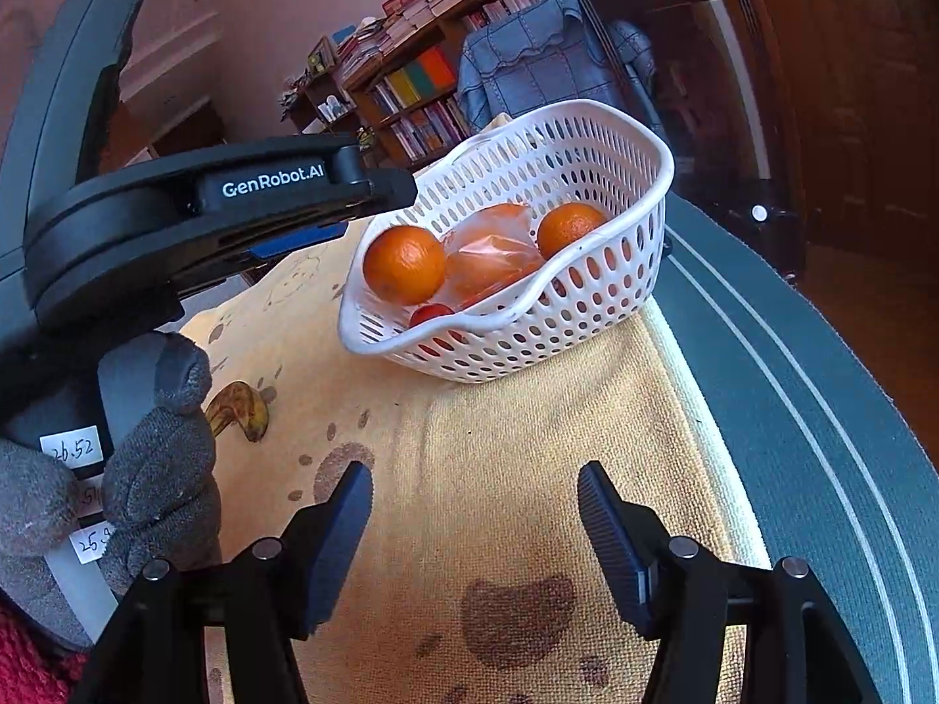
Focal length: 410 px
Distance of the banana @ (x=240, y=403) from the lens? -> Roughly 28.7 centimeters
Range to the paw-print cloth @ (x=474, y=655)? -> Roughly 11.6 centimeters
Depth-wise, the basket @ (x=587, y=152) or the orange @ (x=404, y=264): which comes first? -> The orange
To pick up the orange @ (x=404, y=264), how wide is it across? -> Roughly 3.8 centimeters
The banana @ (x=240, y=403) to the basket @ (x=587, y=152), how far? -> Roughly 31.1 centimeters
